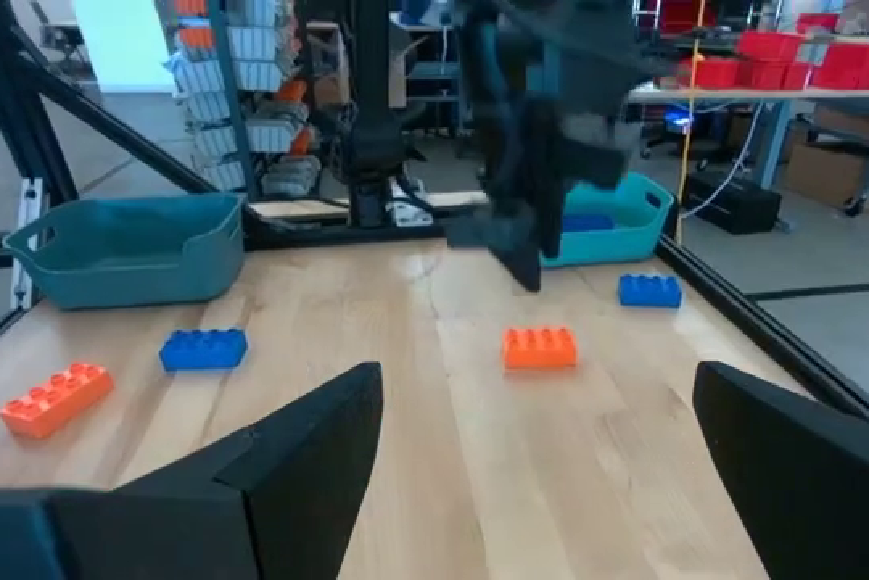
Am I supposed to move up or down in my camera frame to point at the orange brick near column 37, row 413?
[a] up
[b] down
-> [b] down
Should the hand be moved left or right to match up with the orange brick near column 37, row 413?
[a] left
[b] right
-> [a] left
How much does the wrist need to advance for the fingertips to be even with the orange brick near column 37, row 413?
[a] 535 millimetres
[b] 220 millimetres
[c] 343 millimetres
[d] 141 millimetres
-> [b] 220 millimetres
